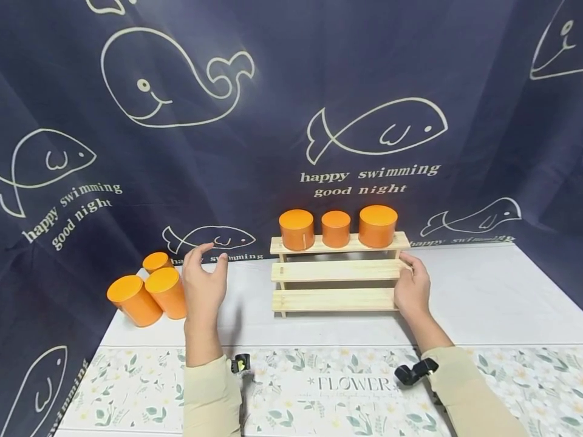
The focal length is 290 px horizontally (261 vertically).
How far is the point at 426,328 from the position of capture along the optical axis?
1.651 feet

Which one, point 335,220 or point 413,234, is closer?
point 335,220

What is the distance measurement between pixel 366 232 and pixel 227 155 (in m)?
0.33

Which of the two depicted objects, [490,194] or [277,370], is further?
[490,194]

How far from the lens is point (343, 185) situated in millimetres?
574

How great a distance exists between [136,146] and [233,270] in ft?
1.36

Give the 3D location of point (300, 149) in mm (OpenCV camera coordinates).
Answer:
(15, -134, 503)

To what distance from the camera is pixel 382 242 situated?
61.7 centimetres

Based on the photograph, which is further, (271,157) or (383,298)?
(383,298)

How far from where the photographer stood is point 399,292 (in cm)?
55.3

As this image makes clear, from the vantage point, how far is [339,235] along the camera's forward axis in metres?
0.62

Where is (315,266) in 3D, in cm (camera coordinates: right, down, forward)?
(5.4, 12.0, 64.8)

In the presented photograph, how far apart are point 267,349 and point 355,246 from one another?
0.981 feet

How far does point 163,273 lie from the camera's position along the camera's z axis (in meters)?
0.61

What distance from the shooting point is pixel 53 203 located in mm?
523

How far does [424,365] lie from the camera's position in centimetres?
46.6

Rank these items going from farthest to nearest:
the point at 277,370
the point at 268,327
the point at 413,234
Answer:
the point at 413,234 → the point at 268,327 → the point at 277,370

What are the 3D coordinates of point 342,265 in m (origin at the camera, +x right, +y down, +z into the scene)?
(0.114, 0.117, 0.645)

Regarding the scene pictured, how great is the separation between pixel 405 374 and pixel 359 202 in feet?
1.16

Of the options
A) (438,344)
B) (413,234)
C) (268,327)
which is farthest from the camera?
(413,234)

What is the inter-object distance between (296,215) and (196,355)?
0.34 metres

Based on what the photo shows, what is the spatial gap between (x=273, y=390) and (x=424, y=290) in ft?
1.12

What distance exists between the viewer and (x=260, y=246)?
730 mm
